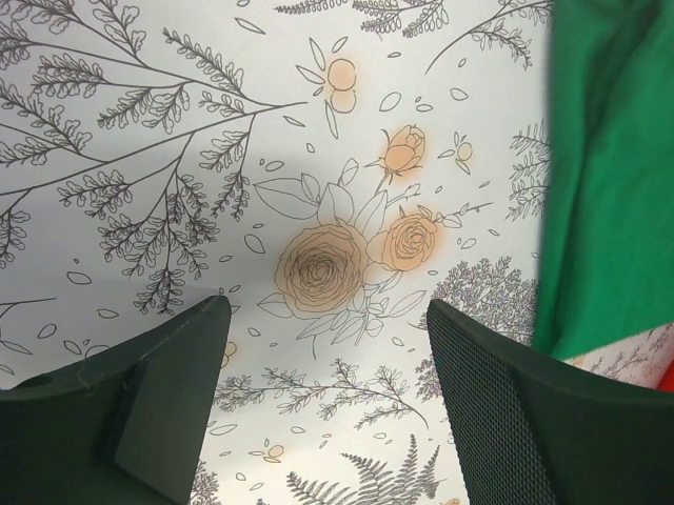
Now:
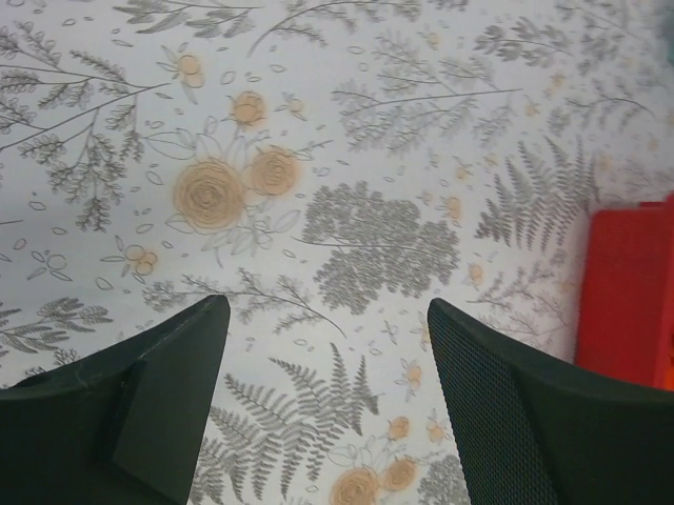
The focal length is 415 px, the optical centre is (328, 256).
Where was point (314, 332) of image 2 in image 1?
[397, 425]
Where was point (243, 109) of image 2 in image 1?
[398, 152]
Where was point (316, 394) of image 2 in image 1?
[379, 484]
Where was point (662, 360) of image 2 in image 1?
out of view
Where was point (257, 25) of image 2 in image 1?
[451, 22]
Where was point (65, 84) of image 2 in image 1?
[147, 89]
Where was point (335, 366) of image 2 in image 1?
[407, 457]
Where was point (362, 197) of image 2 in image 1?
[500, 275]
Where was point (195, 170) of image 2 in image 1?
[312, 236]
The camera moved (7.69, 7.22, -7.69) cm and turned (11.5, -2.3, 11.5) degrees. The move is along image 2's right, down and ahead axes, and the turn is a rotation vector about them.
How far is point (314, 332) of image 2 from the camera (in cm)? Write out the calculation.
Same point in image 1: (397, 425)
Lens distortion: small
With the camera's turn undone = (397, 425) rotated by (-11.5, 2.3, -11.5) degrees = (468, 512)
Disparity in y = 512 - 332 = 180 px
Pixels from centre = 512 - 256 = 256 px
Depth = (focal length · move down - pixels from centre · move ahead) / disparity = (415 · 7.22 - 256 · (-7.69)) / 180 = (2996.3 - (-1968.64)) / 180 = 4964.94 / 180 = 27.6 cm
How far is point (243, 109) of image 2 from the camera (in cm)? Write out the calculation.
Same point in image 1: (398, 152)
Lens distortion: small
With the camera's turn undone = (398, 152) rotated by (-11.5, 2.3, -11.5) degrees = (399, 223)
Disparity in x = 399 - 243 = 156 px
Pixels from centre = 399 - 328 = 71 px
Depth = (focal length · move right - pixels from centre · move ahead) / disparity = (415 · 7.69 - 71 · (-7.69)) / 156 = (3191.35 - (-545.99)) / 156 = 3737.34 / 156 = 24.0 cm
